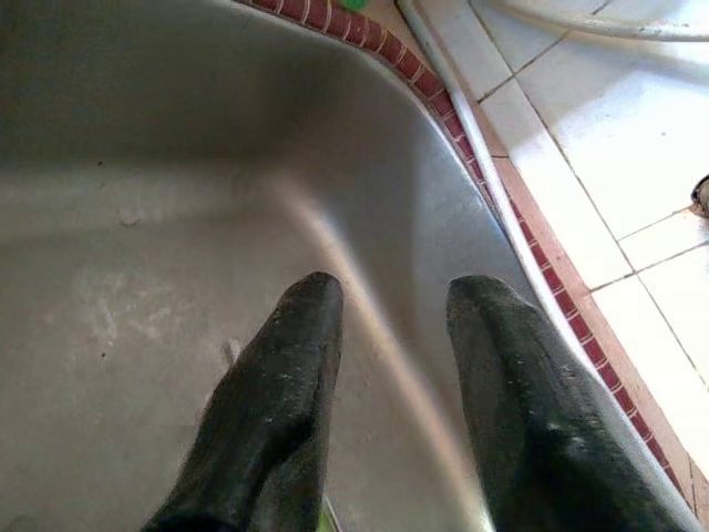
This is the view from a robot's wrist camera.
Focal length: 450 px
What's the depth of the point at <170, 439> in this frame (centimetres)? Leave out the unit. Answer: 23.4
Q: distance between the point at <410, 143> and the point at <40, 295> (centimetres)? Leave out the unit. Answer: 24.6
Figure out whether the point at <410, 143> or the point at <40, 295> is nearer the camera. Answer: point at <40, 295>
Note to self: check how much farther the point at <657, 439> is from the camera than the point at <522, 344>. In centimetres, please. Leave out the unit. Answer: 24.0
